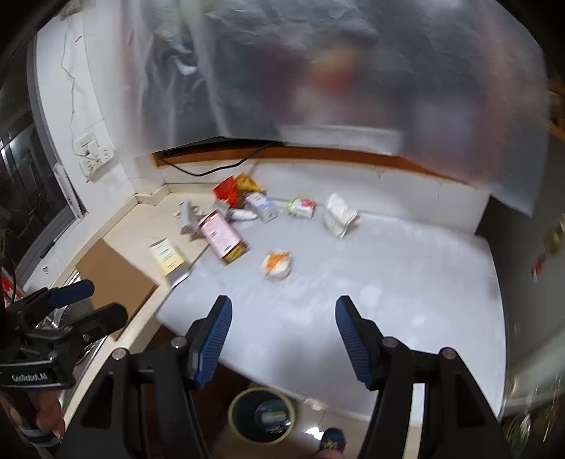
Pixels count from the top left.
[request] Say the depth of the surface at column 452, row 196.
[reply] roughly 31.9 cm
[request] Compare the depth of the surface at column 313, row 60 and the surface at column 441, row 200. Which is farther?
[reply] the surface at column 441, row 200
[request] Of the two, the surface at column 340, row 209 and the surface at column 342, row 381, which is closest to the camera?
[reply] the surface at column 342, row 381
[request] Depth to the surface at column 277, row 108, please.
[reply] roughly 32.4 cm
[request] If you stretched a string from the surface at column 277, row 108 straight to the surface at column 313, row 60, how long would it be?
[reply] roughly 10.9 cm
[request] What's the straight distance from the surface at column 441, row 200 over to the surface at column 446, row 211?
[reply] roughly 3.0 cm
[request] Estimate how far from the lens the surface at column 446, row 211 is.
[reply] roughly 34.3 cm
